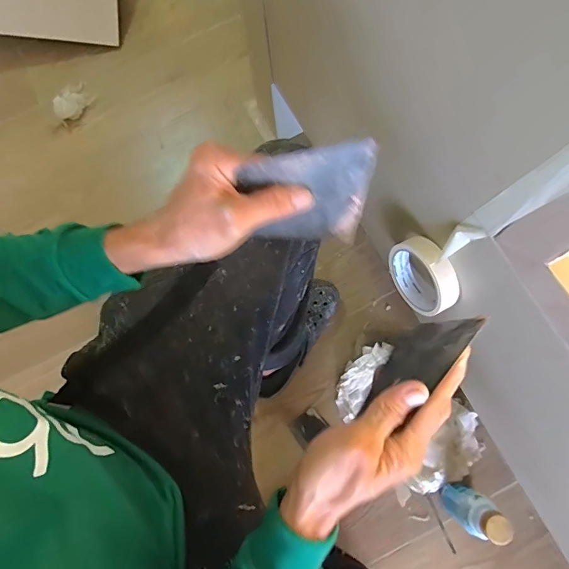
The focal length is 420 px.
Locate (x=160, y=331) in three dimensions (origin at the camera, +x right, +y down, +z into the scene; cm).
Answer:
(-12.9, 4.9, 44.1)

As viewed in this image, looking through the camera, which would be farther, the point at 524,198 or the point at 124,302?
the point at 124,302

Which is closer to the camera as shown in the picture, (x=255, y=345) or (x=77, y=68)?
(x=255, y=345)

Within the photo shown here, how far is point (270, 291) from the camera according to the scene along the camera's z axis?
1.485 ft

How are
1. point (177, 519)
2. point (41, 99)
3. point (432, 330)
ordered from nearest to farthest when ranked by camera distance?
point (432, 330)
point (177, 519)
point (41, 99)

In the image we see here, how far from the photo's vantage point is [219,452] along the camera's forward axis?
17.11 inches

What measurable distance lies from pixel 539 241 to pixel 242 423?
33.2 cm

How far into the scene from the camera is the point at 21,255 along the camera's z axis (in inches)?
13.26

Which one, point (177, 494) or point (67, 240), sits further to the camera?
point (177, 494)

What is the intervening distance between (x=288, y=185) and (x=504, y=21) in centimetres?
73.6

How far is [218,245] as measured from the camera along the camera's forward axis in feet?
1.02

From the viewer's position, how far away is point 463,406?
750 millimetres

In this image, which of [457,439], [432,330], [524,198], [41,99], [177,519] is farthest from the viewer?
[41,99]

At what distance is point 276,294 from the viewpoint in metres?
0.46

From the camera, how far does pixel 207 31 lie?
1.08 meters

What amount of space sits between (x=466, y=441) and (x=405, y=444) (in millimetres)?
573

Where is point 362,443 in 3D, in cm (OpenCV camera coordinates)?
(5.0, 10.2, 27.0)

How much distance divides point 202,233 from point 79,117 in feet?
2.94

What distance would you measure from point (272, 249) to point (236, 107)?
700 millimetres

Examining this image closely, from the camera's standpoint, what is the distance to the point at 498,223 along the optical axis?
1.148ft

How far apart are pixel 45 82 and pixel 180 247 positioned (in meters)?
1.00

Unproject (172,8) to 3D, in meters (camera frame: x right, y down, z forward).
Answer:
(-0.297, -0.729, 1.113)

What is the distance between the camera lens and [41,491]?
0.973 feet
